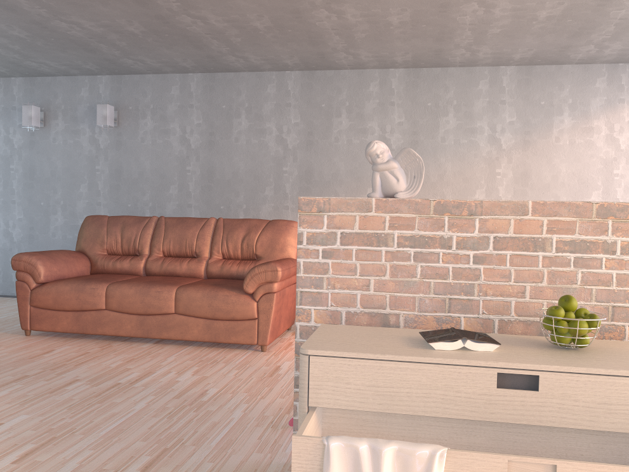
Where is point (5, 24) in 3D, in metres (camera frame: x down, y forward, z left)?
(-1.69, 4.52, 2.48)

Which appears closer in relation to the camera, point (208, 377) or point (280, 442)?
point (280, 442)

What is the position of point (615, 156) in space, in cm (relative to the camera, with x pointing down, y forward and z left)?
(-74, 521, -280)

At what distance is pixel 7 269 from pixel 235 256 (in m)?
3.22

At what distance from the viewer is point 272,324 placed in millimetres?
4076

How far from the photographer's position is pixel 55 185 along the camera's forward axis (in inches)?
246

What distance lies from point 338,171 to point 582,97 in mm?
2386

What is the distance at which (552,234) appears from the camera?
6.17 ft

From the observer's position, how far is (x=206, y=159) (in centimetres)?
593

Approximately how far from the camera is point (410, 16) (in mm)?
4116

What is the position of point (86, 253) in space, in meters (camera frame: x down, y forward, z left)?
(0.16, 5.05, 2.04)

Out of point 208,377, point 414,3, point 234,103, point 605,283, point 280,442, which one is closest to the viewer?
point 605,283

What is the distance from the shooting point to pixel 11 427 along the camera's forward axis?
2552mm

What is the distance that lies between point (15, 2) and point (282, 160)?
105 inches

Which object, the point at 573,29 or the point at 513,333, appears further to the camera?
the point at 573,29

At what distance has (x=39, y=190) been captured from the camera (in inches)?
248

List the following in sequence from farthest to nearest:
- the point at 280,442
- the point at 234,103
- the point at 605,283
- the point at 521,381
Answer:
1. the point at 234,103
2. the point at 280,442
3. the point at 605,283
4. the point at 521,381

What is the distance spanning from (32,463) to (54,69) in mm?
4836

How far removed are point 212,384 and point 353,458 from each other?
2.09 metres

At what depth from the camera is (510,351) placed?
1609 mm

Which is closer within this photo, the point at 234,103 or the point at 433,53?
the point at 433,53

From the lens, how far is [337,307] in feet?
6.62

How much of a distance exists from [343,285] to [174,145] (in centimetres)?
443
